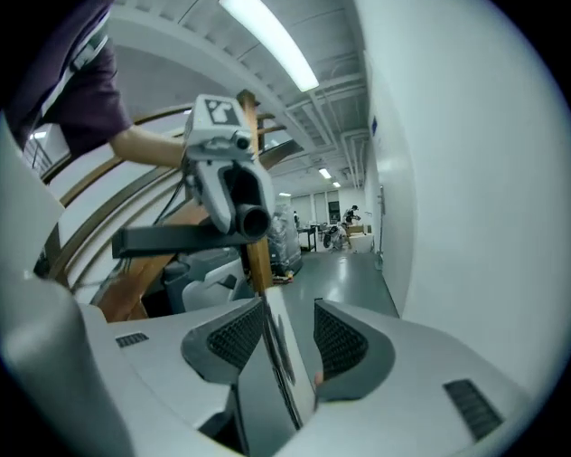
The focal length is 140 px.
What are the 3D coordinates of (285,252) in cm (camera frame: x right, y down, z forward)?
(-0.7, 35.7, 203.4)

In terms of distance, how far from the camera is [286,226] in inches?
81.82

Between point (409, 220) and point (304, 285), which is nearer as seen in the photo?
point (409, 220)

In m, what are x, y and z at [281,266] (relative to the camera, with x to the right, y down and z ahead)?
(-0.063, 0.583, 2.032)

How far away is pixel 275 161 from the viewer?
1928mm

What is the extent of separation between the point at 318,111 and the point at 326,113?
36.4 centimetres

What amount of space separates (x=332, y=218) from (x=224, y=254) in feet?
14.81

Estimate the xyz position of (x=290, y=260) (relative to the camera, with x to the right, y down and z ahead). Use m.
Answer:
(0.081, 0.519, 2.182)

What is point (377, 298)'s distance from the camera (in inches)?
49.23

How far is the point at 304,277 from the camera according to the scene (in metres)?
2.21

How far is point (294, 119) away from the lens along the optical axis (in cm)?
194.8

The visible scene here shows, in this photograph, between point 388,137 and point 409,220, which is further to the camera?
point 388,137

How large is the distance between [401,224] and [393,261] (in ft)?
1.58

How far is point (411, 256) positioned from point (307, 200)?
167.68 inches

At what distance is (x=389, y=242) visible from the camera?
1.28 m

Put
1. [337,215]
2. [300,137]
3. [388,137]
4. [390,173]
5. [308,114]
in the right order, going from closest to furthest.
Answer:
1. [388,137]
2. [390,173]
3. [308,114]
4. [300,137]
5. [337,215]

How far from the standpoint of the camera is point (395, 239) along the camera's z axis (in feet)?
3.52

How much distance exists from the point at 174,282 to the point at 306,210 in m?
4.49

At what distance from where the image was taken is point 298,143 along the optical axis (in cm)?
264.1

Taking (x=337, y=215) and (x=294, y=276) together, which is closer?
(x=294, y=276)

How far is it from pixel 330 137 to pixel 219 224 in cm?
308.5

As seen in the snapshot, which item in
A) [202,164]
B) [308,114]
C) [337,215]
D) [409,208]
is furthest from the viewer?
[337,215]

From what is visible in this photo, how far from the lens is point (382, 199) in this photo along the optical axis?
4.672ft
